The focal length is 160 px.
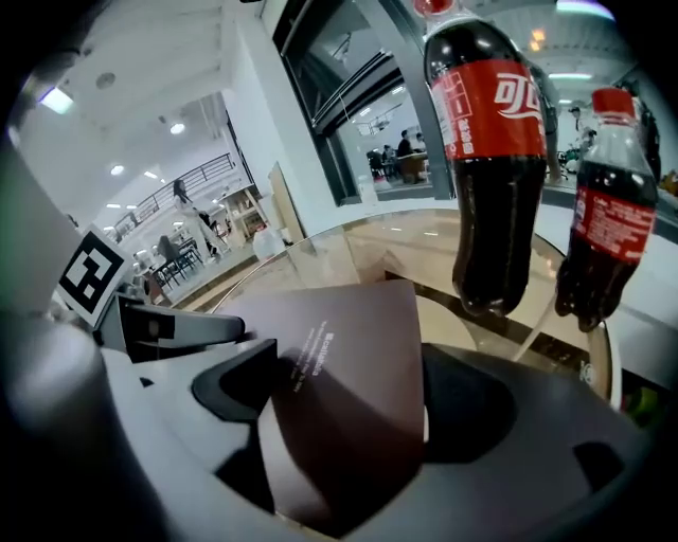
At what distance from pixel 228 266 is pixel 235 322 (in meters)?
2.126

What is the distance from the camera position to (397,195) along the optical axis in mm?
844

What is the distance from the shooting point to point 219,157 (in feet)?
15.286

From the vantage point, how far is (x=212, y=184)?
4.973 meters

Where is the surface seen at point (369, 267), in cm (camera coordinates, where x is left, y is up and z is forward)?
(-9.2, 0.2, 60.3)

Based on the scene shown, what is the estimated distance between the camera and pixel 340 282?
0.599 metres

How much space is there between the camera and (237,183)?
5.461m

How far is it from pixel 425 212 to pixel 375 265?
0.289m

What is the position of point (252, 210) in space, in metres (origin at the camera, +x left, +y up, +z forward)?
(1.291, 0.806, 1.974)

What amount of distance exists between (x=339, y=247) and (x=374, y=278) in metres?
0.211

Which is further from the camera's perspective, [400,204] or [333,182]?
[333,182]

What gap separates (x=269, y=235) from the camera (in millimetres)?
1287

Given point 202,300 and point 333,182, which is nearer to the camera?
point 333,182

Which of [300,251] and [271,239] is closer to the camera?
[300,251]

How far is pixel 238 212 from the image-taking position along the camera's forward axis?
77.52 inches

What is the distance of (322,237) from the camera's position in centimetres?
49.7

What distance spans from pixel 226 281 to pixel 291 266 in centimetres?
171.9
